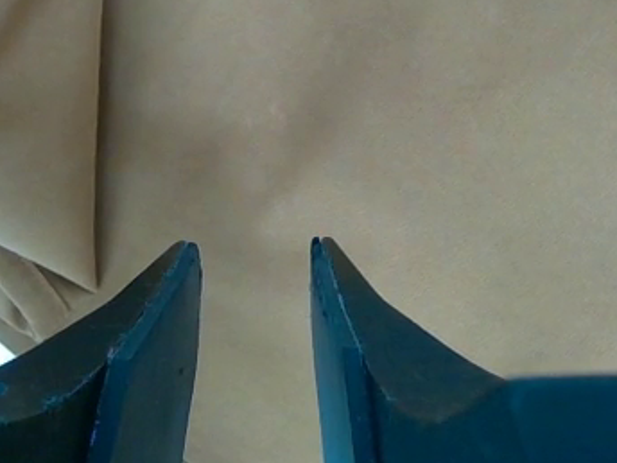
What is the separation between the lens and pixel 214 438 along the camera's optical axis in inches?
9.99

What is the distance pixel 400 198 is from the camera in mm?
218

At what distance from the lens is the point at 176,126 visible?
0.732 feet

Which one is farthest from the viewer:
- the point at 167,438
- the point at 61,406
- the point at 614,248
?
the point at 614,248

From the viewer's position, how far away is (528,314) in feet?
0.732

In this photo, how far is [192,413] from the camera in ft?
0.827

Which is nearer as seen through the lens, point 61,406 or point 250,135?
point 61,406

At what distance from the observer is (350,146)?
0.216 m

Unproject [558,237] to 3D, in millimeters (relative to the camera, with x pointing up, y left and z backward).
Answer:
(-2, -74, -214)

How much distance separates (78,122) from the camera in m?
0.215

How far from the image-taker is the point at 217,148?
223 millimetres

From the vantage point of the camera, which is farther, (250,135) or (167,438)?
(250,135)

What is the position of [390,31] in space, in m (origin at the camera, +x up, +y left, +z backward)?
(0.059, -0.024, -0.204)

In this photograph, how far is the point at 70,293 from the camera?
0.244 metres

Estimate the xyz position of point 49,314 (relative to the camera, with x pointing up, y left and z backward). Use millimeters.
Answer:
(-29, 90, -245)

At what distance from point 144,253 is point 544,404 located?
0.213 meters

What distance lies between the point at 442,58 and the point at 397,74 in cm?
1.4

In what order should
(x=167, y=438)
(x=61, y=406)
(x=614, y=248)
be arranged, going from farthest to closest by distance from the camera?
1. (x=614, y=248)
2. (x=167, y=438)
3. (x=61, y=406)

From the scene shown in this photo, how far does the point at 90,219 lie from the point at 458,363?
17.1cm

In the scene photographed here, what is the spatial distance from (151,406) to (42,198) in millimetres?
136

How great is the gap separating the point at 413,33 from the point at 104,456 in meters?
0.161

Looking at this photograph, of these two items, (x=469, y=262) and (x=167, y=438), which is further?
(x=469, y=262)

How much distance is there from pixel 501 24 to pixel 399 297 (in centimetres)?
8.8
